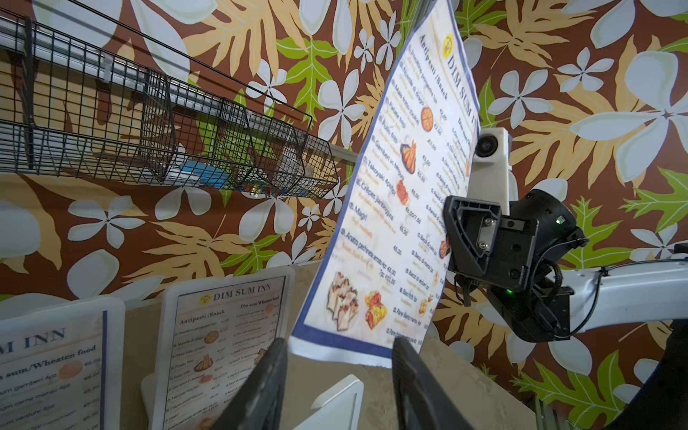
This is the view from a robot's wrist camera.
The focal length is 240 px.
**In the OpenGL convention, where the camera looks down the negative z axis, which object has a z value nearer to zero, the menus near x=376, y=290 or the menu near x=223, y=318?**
the menus

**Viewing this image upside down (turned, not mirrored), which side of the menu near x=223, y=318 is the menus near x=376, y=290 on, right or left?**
left

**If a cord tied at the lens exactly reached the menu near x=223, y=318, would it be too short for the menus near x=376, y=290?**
no

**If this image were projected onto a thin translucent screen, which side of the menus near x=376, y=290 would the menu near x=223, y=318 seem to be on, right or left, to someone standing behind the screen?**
right

